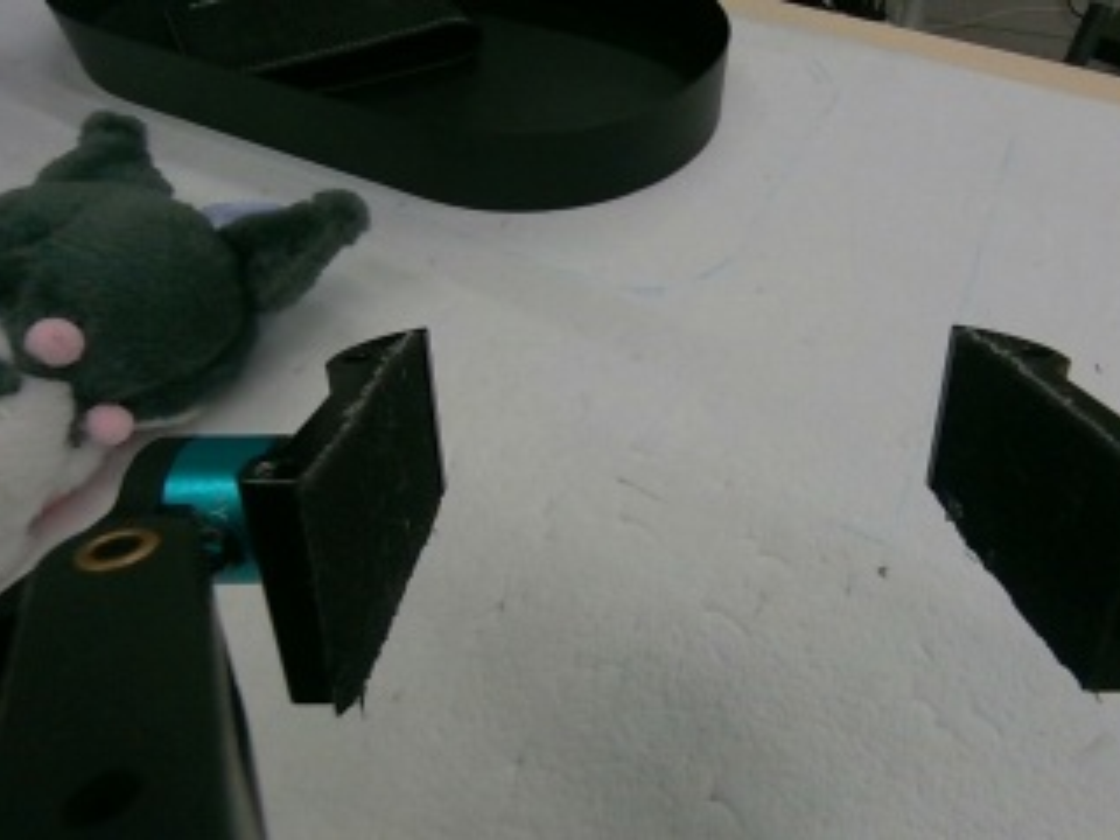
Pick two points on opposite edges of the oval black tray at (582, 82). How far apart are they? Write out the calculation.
Physical size ≈ 21.9 cm
Edge pixels: (152, 105), (719, 105)
Size in pixels = 719 - 152 = 567 px
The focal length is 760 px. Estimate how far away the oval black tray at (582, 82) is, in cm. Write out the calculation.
Distance = focal length · physical size / size in pixels = 760 · 21.9 / 567 = 29.4 cm
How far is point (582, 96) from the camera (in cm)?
30.5
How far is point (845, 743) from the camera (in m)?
0.15
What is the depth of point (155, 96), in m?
0.29
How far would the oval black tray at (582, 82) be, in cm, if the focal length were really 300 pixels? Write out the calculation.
Distance = focal length · physical size / size in pixels = 300 · 21.9 / 567 = 11.6 cm
